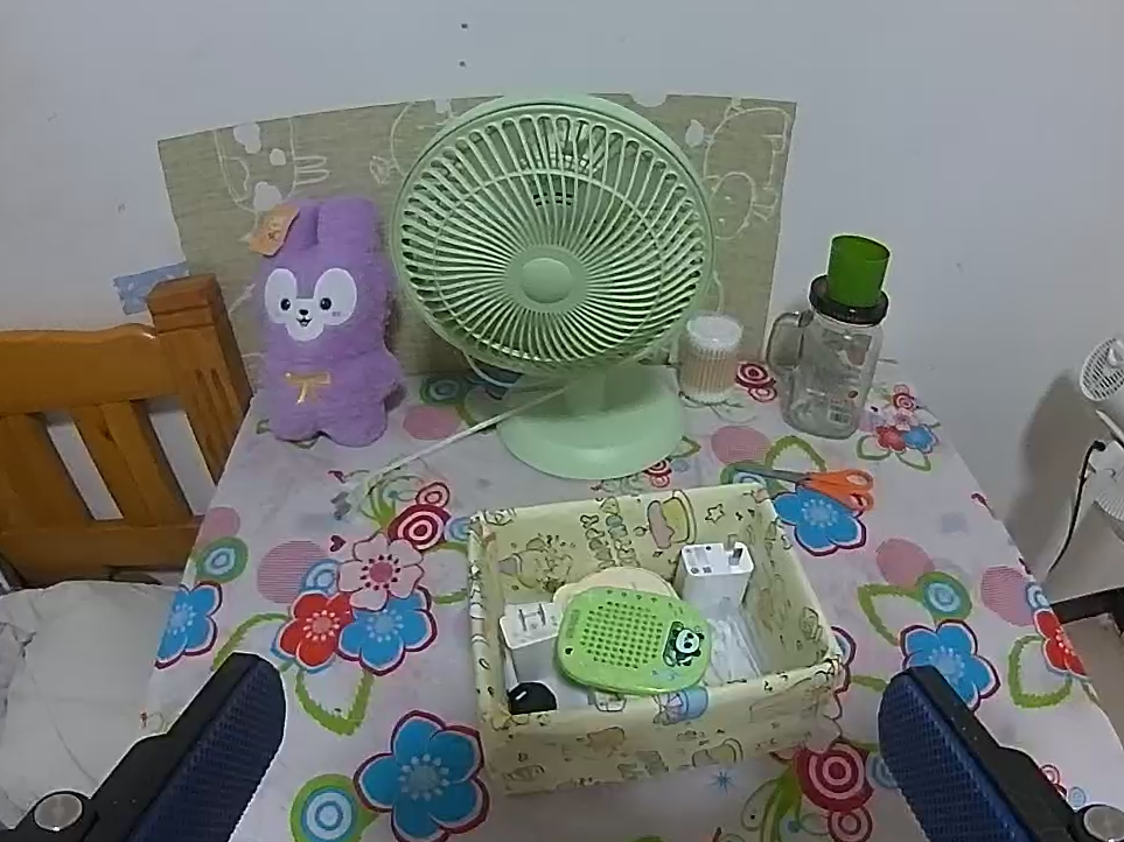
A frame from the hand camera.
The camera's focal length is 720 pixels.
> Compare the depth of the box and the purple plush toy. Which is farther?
the purple plush toy
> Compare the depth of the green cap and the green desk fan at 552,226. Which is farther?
the green cap
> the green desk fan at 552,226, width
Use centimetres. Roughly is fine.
21 cm
